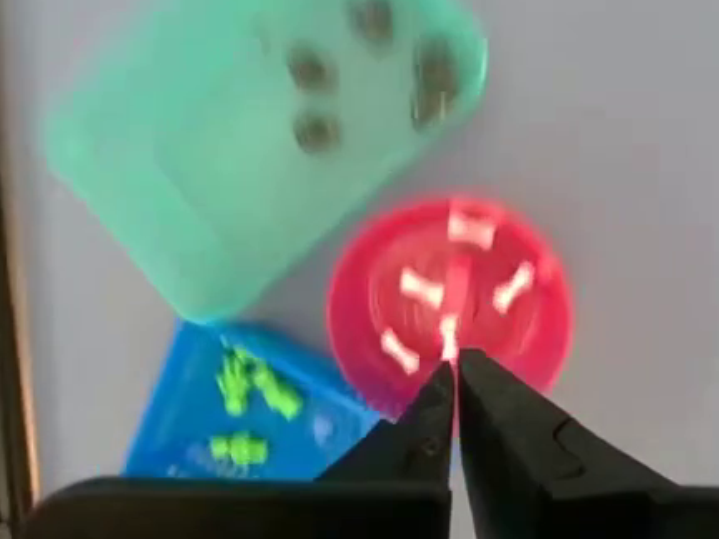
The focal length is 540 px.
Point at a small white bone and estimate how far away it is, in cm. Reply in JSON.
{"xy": [505, 293], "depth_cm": 29.0}
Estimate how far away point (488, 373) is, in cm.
9.7
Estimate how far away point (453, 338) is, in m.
0.298
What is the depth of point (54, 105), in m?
0.316
